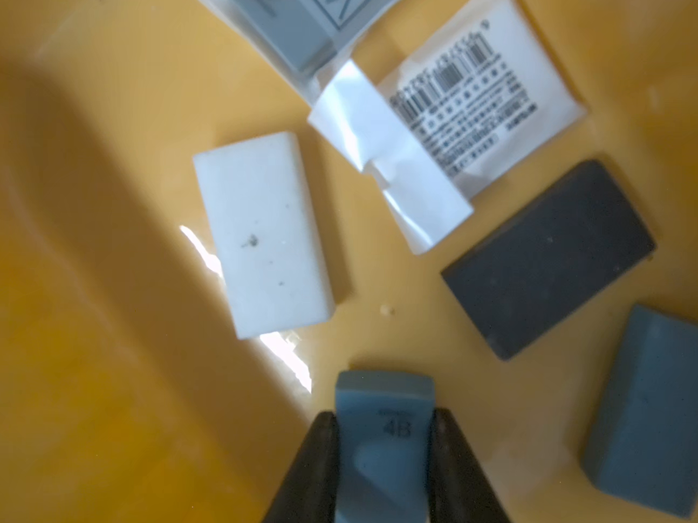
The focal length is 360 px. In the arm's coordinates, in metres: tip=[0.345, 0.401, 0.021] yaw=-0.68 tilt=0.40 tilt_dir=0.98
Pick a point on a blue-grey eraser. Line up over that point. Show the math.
Blue-grey eraser: pixel (383, 394)
Going straight down, the gripper lands at: (375, 434)
Gap right in the picture ≈ 0.002 m
Gap up in the picture ≈ 0.015 m
Picture right, in the arm's axes = (cos(yaw), sin(yaw)) = (cos(-0.68), sin(-0.68)) = (0.778, -0.629)
Picture up, in the arm's axes = (-sin(yaw), cos(yaw)) = (0.629, 0.778)
Move = gap right * picture right + gap up * picture up = 0.002 * (0.778, -0.629) + 0.015 * (0.629, 0.778) = (0.011, 0.010) m
Goal = tip + move = (0.345, 0.401) + (0.011, 0.010) = (0.356, 0.411) m
Length of the move = sqrt(0.011^2 + 0.010^2) = 0.015 m
Already lined up (within 0.02 m)? 0.015 < 0.02, so yes
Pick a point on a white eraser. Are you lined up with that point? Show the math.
White eraser: pixel (265, 235)
Going straight down, the gripper lands at: (375, 434)
Gap right in the picture ≈ -0.027 m
Gap up in the picture ≈ 0.050 m
Picture right, in the arm's axes = (cos(yaw), sin(yaw)) = (cos(-0.68), sin(-0.68)) = (0.778, -0.629)
Picture up, in the arm's axes = (-sin(yaw), cos(yaw)) = (0.629, 0.778)
Move = gap right * picture right + gap up * picture up = -0.027 * (0.778, -0.629) + 0.050 * (0.629, 0.778) = (0.010, 0.056) m
Goal = tip + move = (0.345, 0.401) + (0.010, 0.056) = (0.355, 0.457) m
Length of the move = sqrt(0.010^2 + 0.056^2) = 0.057 m
Lined up (within 0.02 m)? 0.057 >= 0.02, so no
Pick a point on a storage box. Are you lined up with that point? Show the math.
Storage box: pixel (22, 299)
Going straight down, the gripper lands at: (375, 434)
Gap right in the picture ≈ -0.082 m
Gap up in the picture ≈ 0.036 m
Picture right, in the arm's axes = (cos(yaw), sin(yaw)) = (cos(-0.68), sin(-0.68)) = (0.778, -0.629)
Picture up, in the arm's axes = (-sin(yaw), cos(yaw)) = (0.629, 0.778)
Move = gap right * picture right + gap up * picture up = -0.082 * (0.778, -0.629) + 0.036 * (0.629, 0.778) = (-0.041, 0.080) m
Goal = tip + move = (0.345, 0.401) + (-0.041, 0.080) = (0.304, 0.481) m
Length of the move = sqrt((-0.041)^2 + 0.080^2) = 0.090 m
Lined up (within 0.02 m)? 0.090 >= 0.02, so no
